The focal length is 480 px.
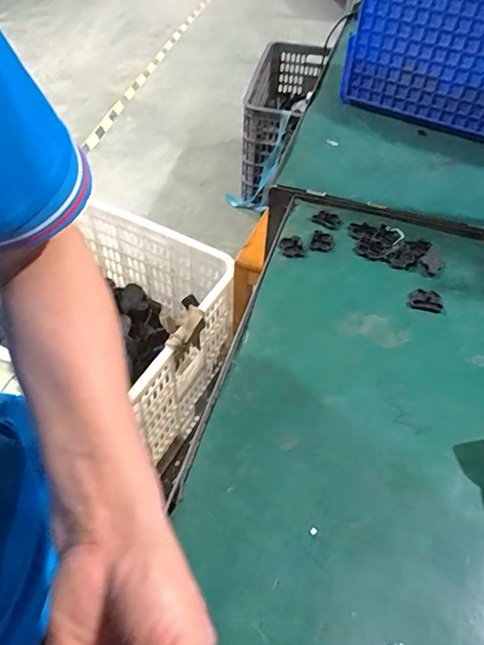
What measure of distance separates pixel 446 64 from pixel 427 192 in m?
0.17

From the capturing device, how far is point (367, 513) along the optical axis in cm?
34.8

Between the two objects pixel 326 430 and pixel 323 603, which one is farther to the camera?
pixel 326 430

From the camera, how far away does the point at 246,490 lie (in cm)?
36.2

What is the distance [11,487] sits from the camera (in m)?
0.34

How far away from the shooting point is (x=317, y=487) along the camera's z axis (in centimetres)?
36.0

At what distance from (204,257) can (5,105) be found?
2.665ft

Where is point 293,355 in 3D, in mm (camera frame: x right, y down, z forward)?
(45, 28, 427)

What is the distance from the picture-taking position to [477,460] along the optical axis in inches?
14.55

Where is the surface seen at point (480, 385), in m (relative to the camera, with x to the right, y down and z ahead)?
(0.203, 0.053, 0.409)

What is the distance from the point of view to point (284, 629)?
305 millimetres

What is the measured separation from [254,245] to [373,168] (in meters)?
0.34

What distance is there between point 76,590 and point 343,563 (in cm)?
17.7

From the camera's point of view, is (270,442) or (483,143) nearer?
(270,442)

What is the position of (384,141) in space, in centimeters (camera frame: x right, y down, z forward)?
(20.1, -25.5, 66.6)

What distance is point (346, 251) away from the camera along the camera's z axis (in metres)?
0.52

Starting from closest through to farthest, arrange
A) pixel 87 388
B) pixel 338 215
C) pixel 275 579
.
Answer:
pixel 87 388 < pixel 275 579 < pixel 338 215

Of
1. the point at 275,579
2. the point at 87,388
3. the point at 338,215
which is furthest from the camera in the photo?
the point at 338,215

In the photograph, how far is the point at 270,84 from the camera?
174.0cm

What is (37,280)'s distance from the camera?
319 millimetres

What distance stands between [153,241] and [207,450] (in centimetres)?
78.2

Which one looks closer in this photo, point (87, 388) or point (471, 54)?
point (87, 388)

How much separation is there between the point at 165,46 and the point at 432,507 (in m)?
2.32
